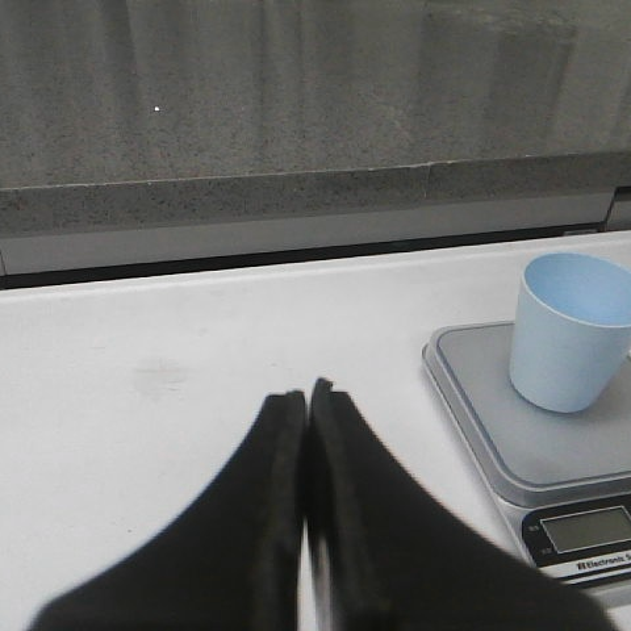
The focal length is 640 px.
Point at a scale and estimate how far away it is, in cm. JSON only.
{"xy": [607, 492], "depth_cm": 38.7}
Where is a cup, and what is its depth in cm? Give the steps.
Location: (592, 295)
Opposite edges: (532, 403), (604, 259)
Size in the image = sqrt((604 - 532)^2 + (403 - 259)^2) = 161 px
True size ≈ 10.1 cm
Distance from the camera = focal length * true size / size in the image = 640 * 10.1 / 161 = 40.1 cm
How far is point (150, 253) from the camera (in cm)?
58.4
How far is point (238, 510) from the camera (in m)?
0.08
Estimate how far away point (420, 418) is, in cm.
45.9
